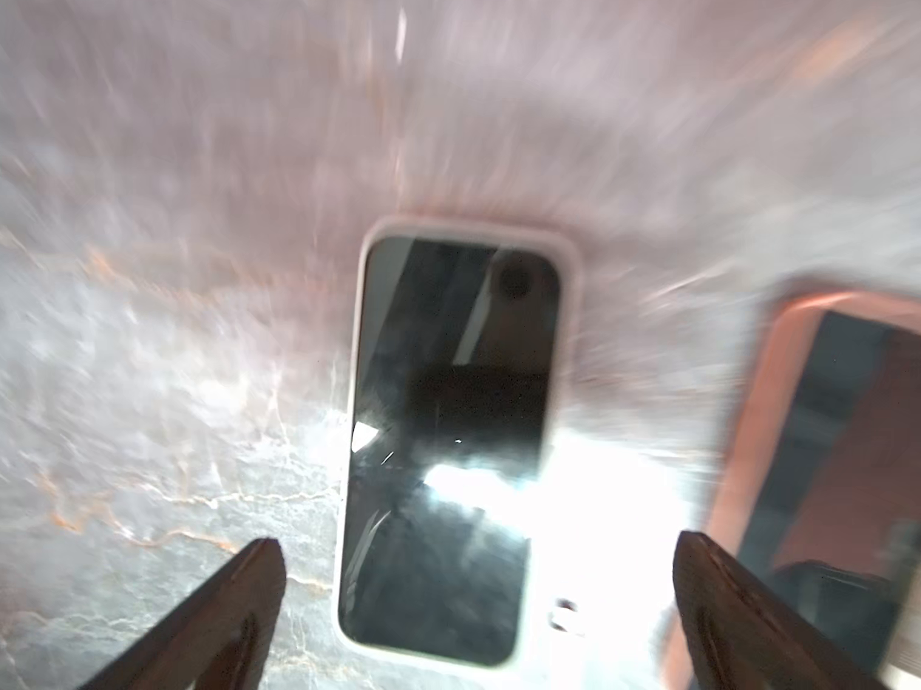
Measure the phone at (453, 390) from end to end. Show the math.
Actual size ~ 15.7 cm
Edges: (428, 657), (469, 228)
Size in the image = sqrt((469 - 428)**2 + (657 - 228)**2) = 431 px
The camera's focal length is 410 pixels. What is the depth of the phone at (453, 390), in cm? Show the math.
Depth = focal length * actual size / size in the image = 410 * 15.7 / 431 = 14.9 cm
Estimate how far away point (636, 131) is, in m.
0.143
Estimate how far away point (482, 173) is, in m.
0.147
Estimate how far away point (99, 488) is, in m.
0.169
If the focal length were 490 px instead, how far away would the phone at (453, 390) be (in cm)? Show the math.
Depth = focal length * actual size / size in the image = 490 * 15.7 / 431 = 17.8 cm
